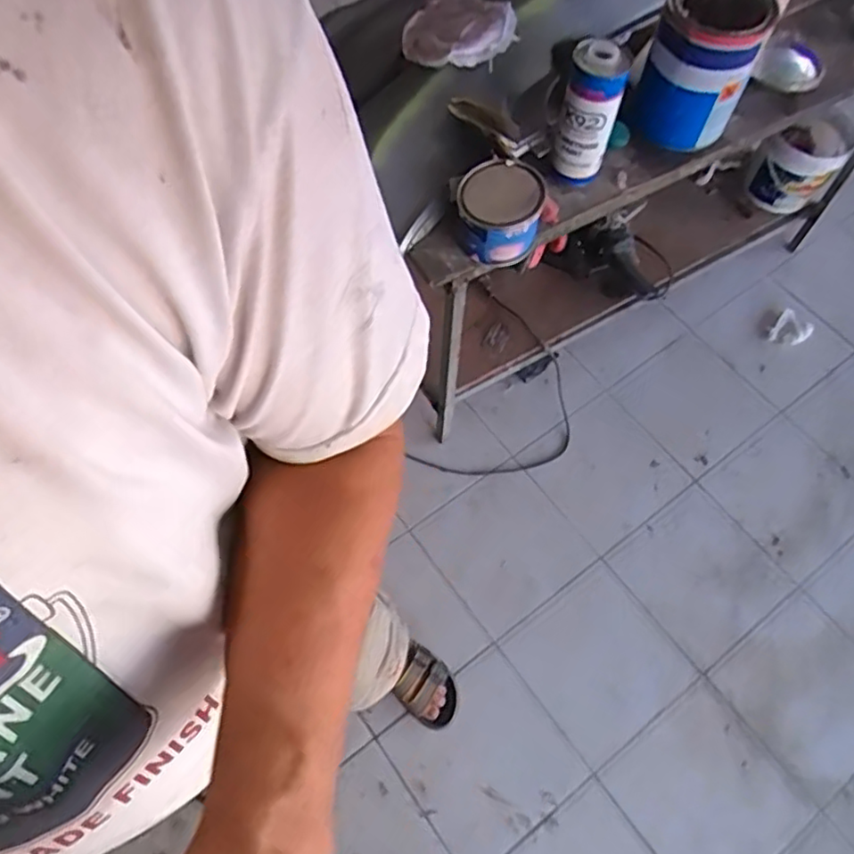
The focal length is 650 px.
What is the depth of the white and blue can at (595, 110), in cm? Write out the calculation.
Edge pixels: (605, 38), (574, 182)
True size ≈ 22.5 cm
Apparent size = √((605 − 574)² + (182 − 38)²) = 147 px
Depth = focal length × true size / apparent size = 650 × 22.5 / 147 = 99.5 cm
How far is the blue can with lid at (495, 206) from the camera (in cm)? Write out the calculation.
Edge pixels: (499, 158), (499, 267)
True size ≈ 16.4 cm
Apparent size = 267 − 158 = 109 px
Depth = focal length × true size / apparent size = 650 × 16.4 / 109 = 97.8 cm
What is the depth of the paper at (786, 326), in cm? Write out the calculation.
Edge pixels: (792, 309), (768, 341)
True size ≈ 10.2 cm
Apparent size = √((792 − 768)² + (341 − 309)²) = 40 px
Depth = focal length × true size / apparent size = 650 × 10.2 / 40 = 165.7 cm
